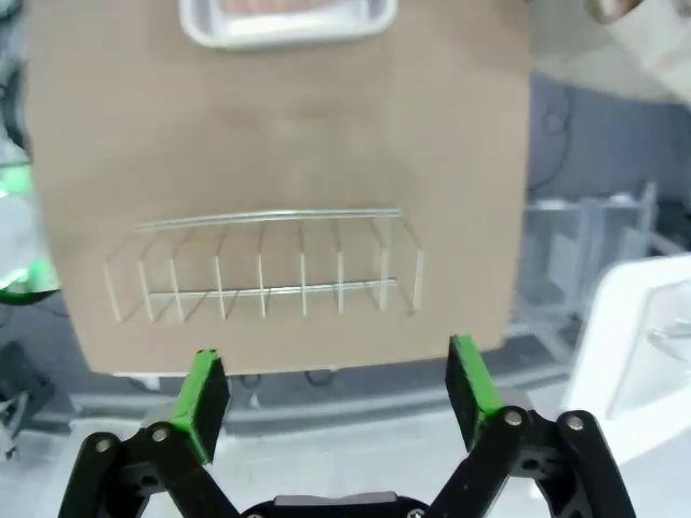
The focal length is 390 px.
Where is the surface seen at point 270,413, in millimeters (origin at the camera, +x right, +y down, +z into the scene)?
(-334, 655, 1651)

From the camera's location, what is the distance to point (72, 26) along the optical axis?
11.89 inches

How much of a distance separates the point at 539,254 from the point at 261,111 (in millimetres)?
1401

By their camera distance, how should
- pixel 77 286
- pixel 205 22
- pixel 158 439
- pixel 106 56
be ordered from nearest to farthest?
pixel 158 439 → pixel 205 22 → pixel 106 56 → pixel 77 286

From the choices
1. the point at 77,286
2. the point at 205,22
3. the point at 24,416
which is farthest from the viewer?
the point at 24,416

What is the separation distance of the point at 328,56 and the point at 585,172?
56.83 inches

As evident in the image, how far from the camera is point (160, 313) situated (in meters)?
0.446

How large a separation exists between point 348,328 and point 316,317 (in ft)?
0.139

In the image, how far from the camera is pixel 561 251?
1439 millimetres

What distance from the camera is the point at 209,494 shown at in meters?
0.072

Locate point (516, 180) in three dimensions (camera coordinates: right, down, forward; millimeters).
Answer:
(206, -104, 435)

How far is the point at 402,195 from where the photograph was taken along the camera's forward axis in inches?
16.85

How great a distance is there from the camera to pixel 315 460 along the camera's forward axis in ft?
4.803

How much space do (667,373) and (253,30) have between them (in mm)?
996

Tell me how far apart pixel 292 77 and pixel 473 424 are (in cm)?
36.8

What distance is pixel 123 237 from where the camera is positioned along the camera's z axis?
407 mm

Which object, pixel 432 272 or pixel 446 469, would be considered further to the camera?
pixel 446 469

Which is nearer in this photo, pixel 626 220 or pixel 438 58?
pixel 438 58

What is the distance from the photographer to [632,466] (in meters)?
0.947

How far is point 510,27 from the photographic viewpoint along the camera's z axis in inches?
14.24

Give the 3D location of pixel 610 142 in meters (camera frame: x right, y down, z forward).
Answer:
(1.122, -0.524, 1.338)

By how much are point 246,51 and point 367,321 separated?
34.0 cm

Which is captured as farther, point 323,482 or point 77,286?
point 323,482
